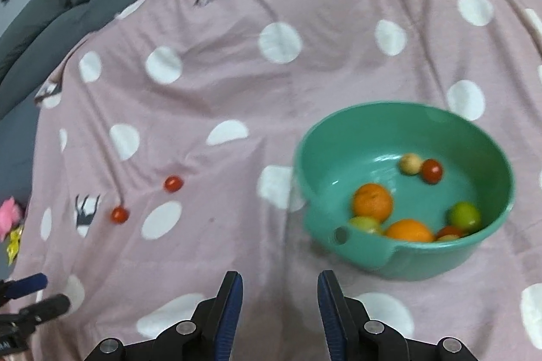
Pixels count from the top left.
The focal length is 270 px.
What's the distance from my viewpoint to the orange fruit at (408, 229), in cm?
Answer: 20.0 centimeters
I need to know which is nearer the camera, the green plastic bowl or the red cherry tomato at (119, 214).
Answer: the green plastic bowl
